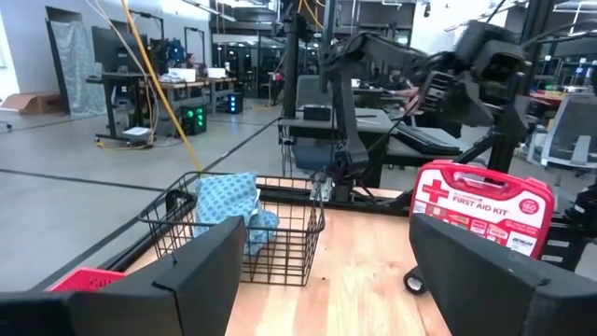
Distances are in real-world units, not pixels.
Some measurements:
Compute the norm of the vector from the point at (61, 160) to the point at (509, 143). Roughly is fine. ~4.1 m.
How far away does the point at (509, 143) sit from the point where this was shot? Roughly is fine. ~0.7 m.
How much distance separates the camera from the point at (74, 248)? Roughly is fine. ~1.8 m.
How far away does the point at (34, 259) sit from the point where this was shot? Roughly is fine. ~1.7 m.
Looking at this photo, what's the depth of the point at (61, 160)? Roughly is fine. ~3.3 m.
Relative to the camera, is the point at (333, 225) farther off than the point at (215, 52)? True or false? False.
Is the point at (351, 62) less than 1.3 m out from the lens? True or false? True.
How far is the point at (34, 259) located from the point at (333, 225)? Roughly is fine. ~1.9 m.
